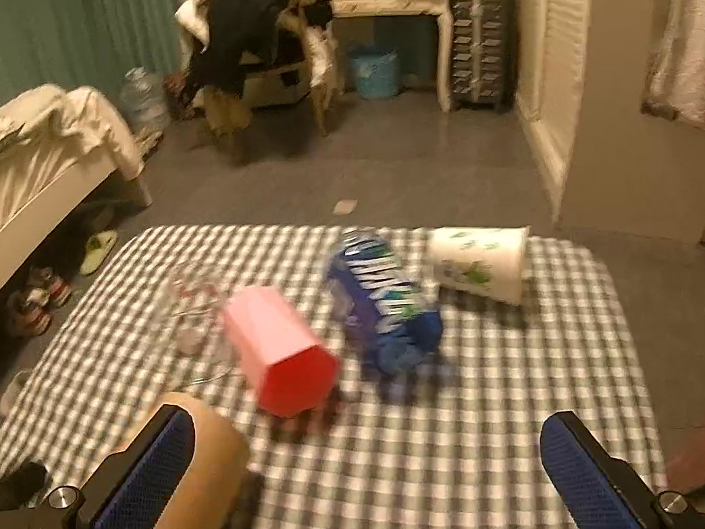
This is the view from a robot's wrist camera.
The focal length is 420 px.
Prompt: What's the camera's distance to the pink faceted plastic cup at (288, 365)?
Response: 269 millimetres

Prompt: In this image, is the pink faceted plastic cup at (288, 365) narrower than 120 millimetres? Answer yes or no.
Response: yes

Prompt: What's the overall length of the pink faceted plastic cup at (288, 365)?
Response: 110 millimetres

